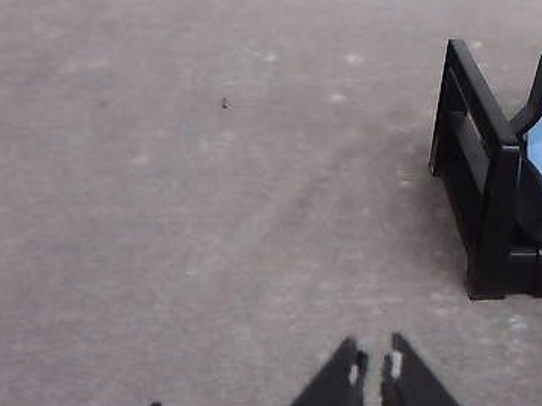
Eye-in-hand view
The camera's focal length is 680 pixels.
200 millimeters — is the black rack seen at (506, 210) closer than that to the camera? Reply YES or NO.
NO.

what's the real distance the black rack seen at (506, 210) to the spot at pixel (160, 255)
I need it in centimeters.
16.1 centimeters.

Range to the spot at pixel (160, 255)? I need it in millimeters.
334 millimeters.

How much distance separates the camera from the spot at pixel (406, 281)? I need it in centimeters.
31.4 centimeters.

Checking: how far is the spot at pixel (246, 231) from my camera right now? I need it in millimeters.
348 millimeters.

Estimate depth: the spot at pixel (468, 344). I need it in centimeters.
28.0 centimeters.

